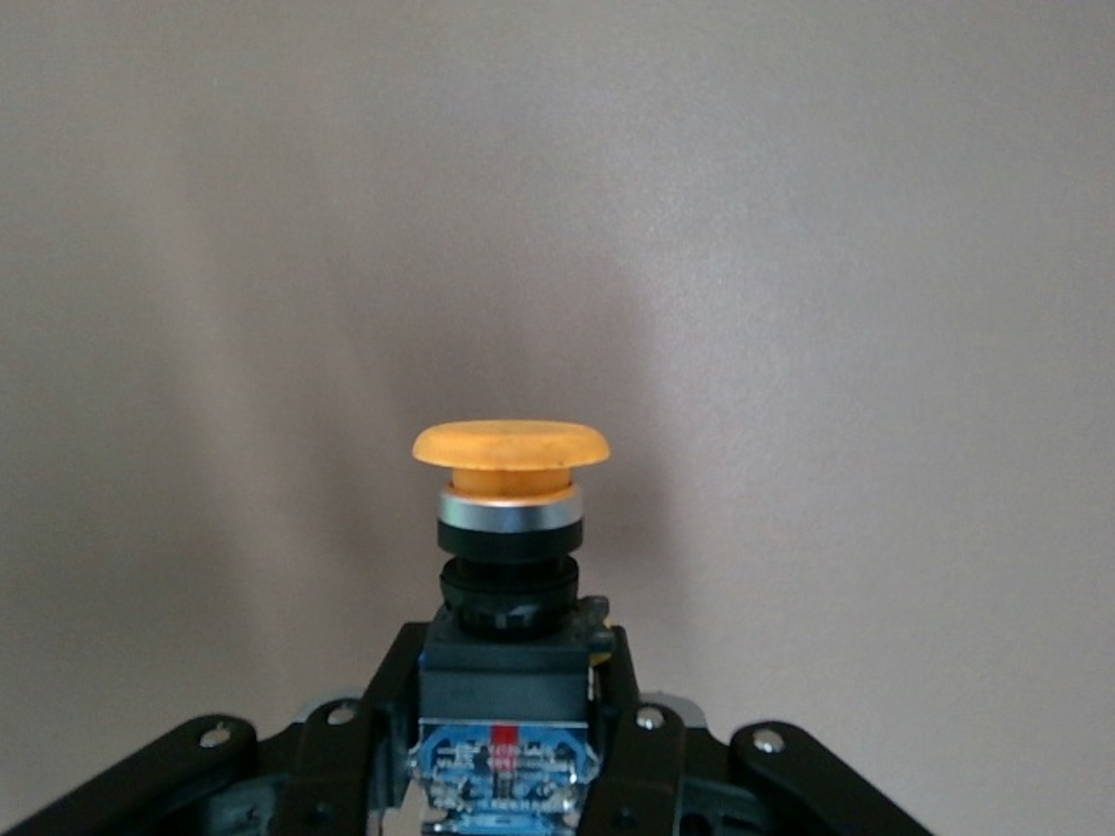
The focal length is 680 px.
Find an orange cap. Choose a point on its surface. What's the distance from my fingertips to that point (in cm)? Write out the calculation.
Where the fingertips would meet: pixel (517, 666), depth ≈ 16.4 cm
Orange cap: pixel (513, 446), depth ≈ 12.8 cm
Ahead = object depth − fingertip depth = 12.8 − 16.4 = -3.6 cm
Right of the fingertips ≈ 0.2 cm
Down from the fingertips ≈ -5.5 cm
Straight-line distance = √(ahead² + right² + down²) = √((-3.6)² + 0.2² + (-5.5)²) = 6.6 cm
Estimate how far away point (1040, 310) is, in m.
0.200
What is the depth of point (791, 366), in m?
0.207
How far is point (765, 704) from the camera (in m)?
0.223
